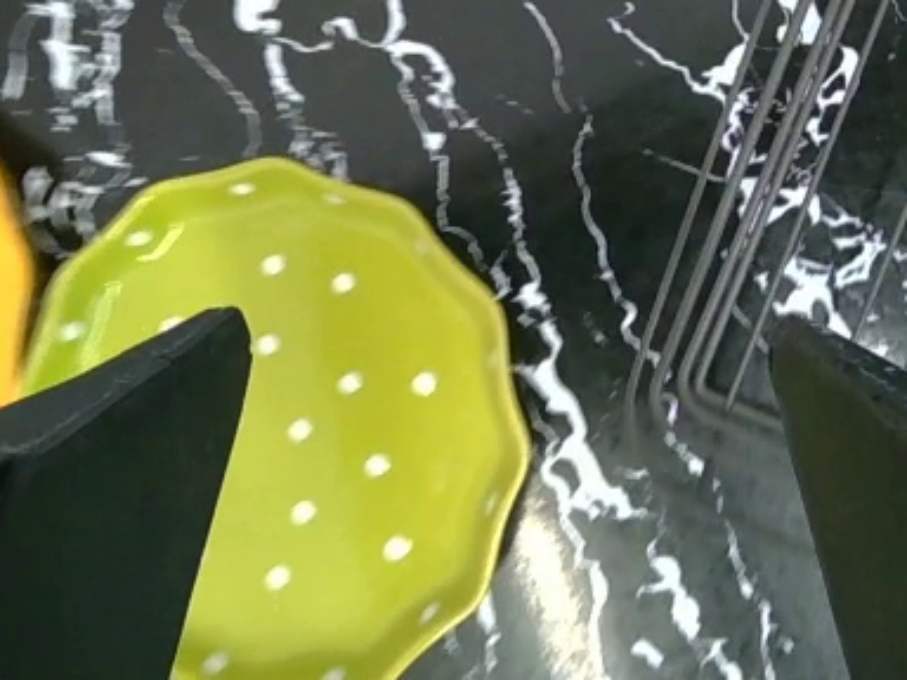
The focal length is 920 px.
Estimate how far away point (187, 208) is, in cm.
34.7
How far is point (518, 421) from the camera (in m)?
0.318
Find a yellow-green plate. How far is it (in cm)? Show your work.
Position in the image: (379, 461)
Opposite edges: (176, 179), (418, 652)
Span in pixels = sqrt((418 - 176)^2 + (652 - 179)^2) = 531 px
True span ≈ 19.1 cm
Depth = focal length * true span / span in pixels = 920 * 19.1 / 531 = 33.1 cm
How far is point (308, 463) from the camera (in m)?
0.341
